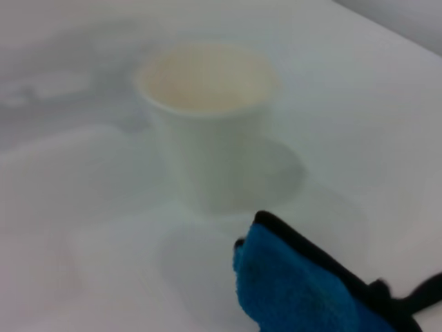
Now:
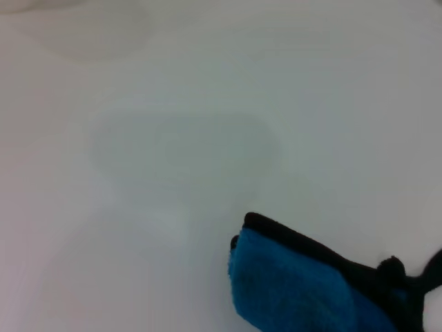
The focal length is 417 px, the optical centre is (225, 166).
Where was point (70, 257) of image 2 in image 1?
out of view
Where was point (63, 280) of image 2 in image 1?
out of view
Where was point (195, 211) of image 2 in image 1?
out of view
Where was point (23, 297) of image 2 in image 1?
out of view
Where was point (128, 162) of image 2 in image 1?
out of view
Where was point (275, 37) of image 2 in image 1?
out of view
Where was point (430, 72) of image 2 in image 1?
out of view
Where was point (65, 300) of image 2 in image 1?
out of view
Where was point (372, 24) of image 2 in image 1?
out of view
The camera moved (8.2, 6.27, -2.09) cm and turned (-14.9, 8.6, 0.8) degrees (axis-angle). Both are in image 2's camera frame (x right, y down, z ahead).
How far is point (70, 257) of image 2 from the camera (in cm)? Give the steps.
Same point in image 1: out of view, so can't triangulate
Depth: about 19.2 cm
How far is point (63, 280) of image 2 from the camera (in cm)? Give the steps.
Same point in image 1: out of view, so can't triangulate
Depth: about 18.6 cm
